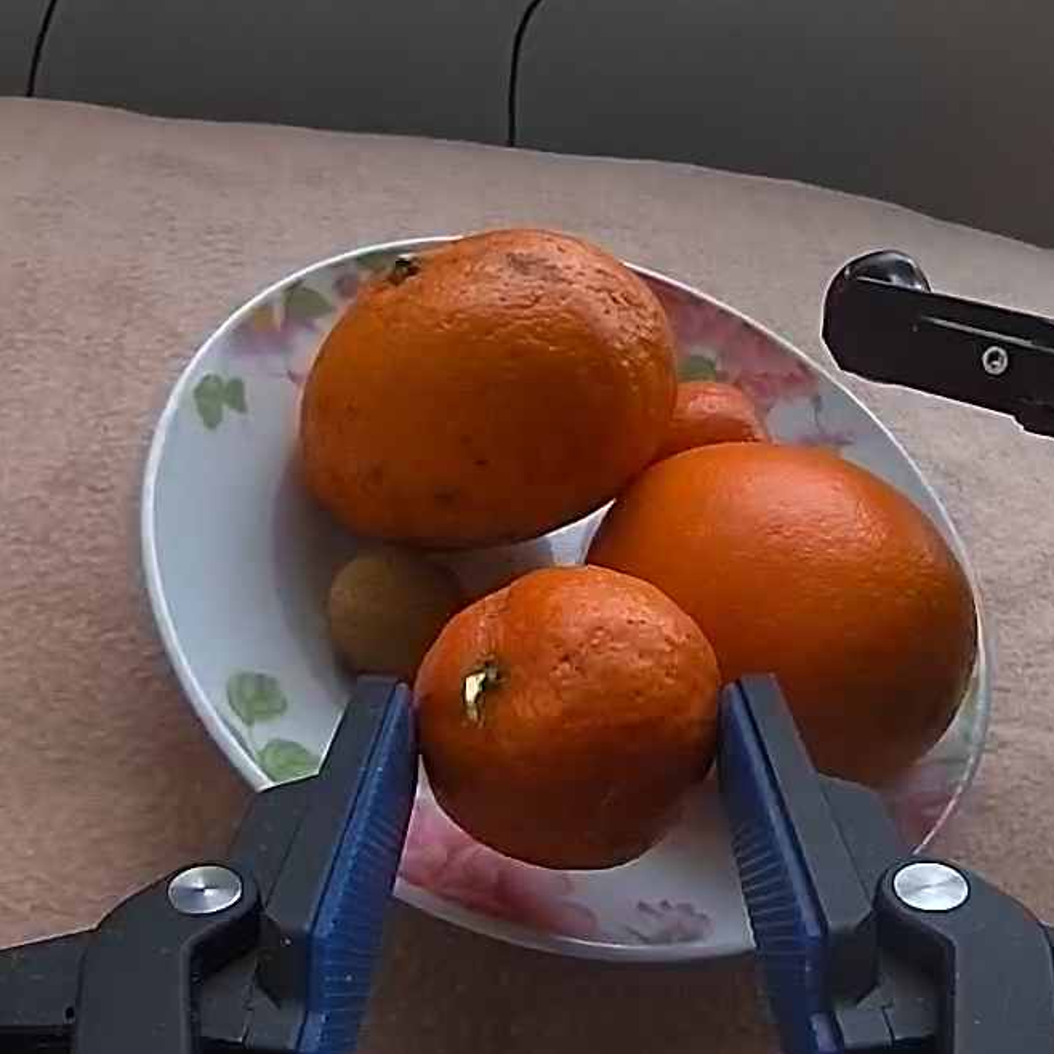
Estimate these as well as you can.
[request] If the wrist rolled 180 degrees so the camera is upside down, would the large orange @ column 796, row 558 show up to the left or right of the small orange fruit @ column 566, row 702?
[reply] Left.
[request] If a tool sweeps the small orange fruit @ column 566, row 702 leftward in the camera image, does the small orange fruit @ column 566, row 702 get closer to the large orange @ column 796, row 558?
[reply] No.
